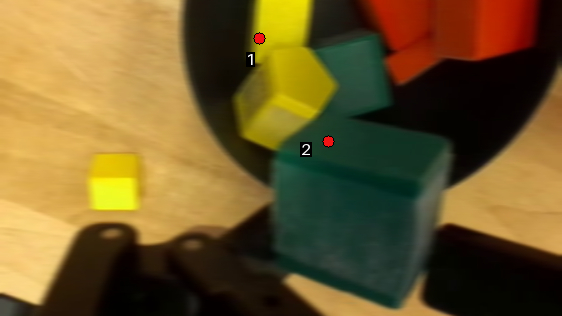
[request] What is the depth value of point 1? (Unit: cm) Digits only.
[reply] 28.2
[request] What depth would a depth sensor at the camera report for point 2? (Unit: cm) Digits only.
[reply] 13.8
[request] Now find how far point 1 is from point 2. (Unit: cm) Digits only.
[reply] 15.8
